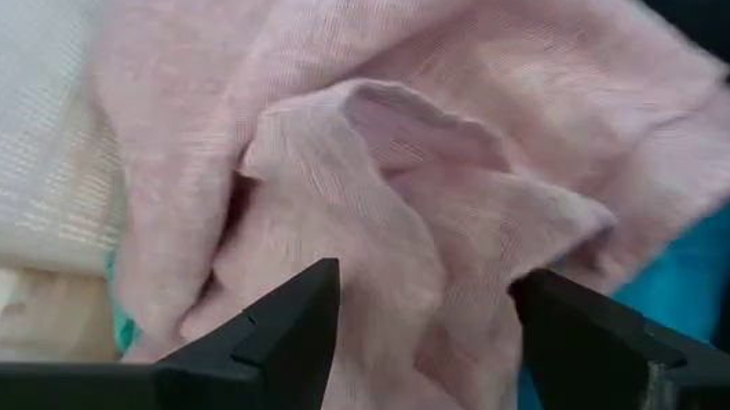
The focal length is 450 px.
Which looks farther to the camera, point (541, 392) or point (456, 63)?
point (456, 63)

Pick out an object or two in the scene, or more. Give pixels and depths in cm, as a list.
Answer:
- pink garment [382,215]: 11.1 cm

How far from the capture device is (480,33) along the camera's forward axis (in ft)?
0.430

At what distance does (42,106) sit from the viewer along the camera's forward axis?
0.213 m

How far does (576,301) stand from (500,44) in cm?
8.3

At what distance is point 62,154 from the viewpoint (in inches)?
8.98

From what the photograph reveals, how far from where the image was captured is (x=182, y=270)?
0.511 ft

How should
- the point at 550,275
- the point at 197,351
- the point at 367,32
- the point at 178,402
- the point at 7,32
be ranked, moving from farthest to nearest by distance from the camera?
the point at 7,32, the point at 367,32, the point at 550,275, the point at 197,351, the point at 178,402

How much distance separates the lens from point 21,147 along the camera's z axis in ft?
0.686

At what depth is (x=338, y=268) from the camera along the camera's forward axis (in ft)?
0.358

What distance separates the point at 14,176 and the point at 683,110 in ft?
0.877

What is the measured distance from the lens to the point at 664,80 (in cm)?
11.9

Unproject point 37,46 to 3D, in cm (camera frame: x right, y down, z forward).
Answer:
(-15.1, -7.3, 20.5)

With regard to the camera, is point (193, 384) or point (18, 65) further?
point (18, 65)

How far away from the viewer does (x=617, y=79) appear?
12.2 cm

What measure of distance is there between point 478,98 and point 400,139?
1.21 inches

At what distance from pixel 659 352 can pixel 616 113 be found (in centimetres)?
7.6

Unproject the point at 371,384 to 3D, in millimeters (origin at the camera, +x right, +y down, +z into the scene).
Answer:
(2, 46, 114)
